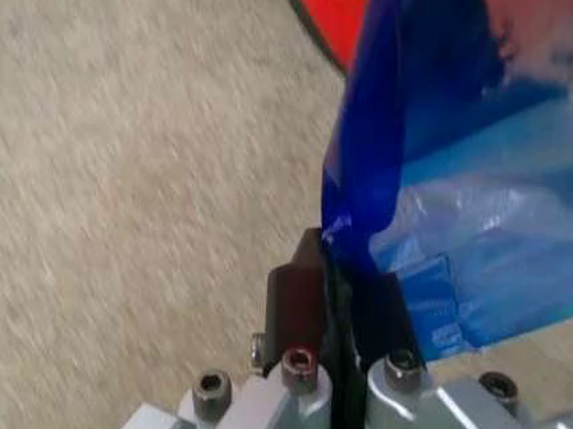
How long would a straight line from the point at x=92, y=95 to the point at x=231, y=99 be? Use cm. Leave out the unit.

11.7

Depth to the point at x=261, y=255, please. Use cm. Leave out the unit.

32.4

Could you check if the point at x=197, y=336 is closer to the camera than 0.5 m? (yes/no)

yes

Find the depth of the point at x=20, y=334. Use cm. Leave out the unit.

30.0

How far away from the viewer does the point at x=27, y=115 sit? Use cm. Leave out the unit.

36.2

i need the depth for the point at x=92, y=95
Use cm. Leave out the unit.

37.0

